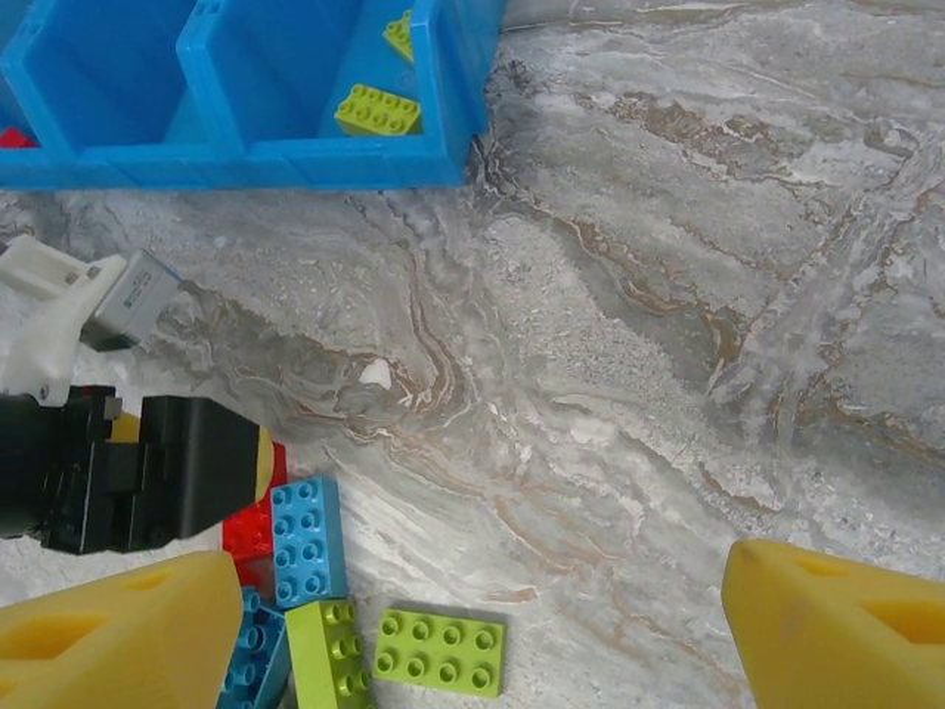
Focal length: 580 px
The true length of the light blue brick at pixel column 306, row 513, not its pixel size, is 6.1 cm.
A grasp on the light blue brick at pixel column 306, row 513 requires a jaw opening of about 3.6 cm.
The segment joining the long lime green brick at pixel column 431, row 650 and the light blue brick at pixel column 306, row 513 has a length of 9.5 cm.
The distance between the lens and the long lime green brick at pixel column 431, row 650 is 27.7 cm.
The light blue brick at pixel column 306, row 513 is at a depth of 30.5 cm.
